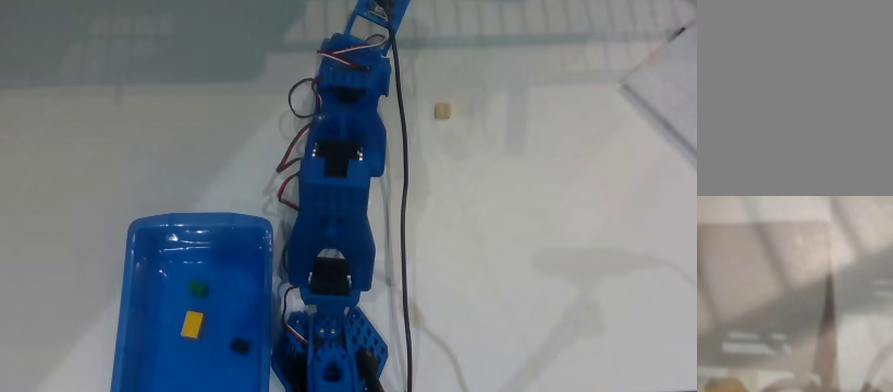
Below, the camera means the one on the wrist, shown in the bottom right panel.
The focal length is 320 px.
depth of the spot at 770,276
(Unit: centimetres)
10.8 centimetres

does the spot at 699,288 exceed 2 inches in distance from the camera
yes

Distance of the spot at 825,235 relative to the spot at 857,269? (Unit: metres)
0.016 metres

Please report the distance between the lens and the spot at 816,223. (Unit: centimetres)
10.8 centimetres

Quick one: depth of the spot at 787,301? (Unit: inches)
4.2 inches

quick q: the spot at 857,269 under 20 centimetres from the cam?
yes

